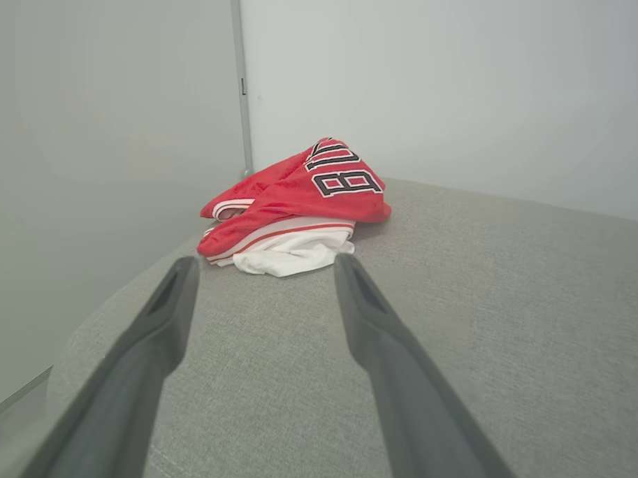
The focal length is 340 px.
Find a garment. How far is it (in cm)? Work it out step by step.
Pixel: (288, 214)
Opposite edges: (209, 261), (376, 176)
Size in pixels = sqrt((376 - 209)**2 + (261 - 176)**2) = 187 px
Actual size ~ 19.8 cm
Depth = focal length * actual size / size in pixels = 340 * 19.8 / 187 = 36.0 cm
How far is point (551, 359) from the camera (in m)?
0.235
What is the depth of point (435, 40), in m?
0.608
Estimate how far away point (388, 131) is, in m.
0.724
